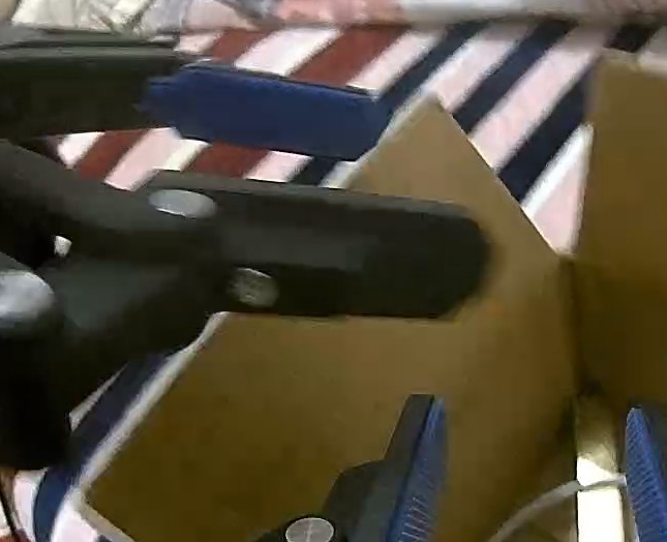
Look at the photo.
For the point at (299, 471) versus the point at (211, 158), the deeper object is the point at (211, 158).
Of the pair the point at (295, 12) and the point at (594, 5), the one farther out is the point at (295, 12).
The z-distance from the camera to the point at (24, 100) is 13.4 cm.
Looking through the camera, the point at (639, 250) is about 17.9 cm away.
